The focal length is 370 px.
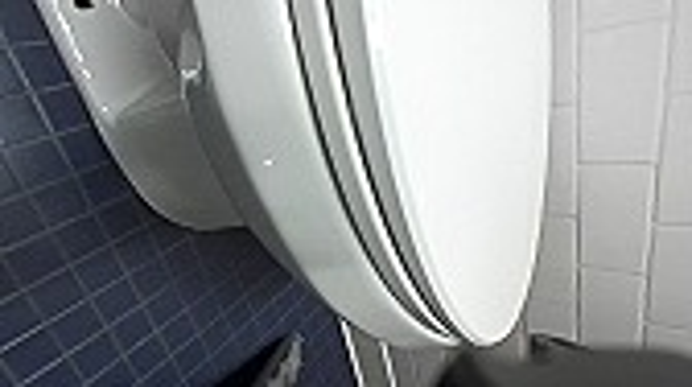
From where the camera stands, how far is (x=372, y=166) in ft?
0.62

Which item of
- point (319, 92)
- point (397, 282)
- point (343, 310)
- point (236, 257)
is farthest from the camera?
point (236, 257)

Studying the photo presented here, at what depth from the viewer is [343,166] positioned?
0.19 meters

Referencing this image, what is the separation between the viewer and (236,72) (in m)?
0.19

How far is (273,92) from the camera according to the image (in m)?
0.19

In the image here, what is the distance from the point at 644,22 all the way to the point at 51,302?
755 millimetres

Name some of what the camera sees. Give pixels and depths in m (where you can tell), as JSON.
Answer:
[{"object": "lid", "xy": [463, 154]}, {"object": "seat", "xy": [356, 195], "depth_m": 0.201}]

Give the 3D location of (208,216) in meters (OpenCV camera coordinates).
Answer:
(-0.198, 0.018, 0.547)

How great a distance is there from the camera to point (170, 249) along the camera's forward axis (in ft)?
1.91

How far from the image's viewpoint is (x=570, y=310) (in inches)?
22.36

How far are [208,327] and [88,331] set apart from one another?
0.18 metres

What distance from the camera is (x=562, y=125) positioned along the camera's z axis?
469 mm

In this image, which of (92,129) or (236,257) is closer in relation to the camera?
(92,129)

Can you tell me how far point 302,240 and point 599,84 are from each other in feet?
1.35

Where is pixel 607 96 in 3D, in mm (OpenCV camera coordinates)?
(311, -125, 429)

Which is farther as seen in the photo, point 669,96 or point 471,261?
point 669,96

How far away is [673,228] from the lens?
444 mm

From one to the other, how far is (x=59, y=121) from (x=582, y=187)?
0.68 m
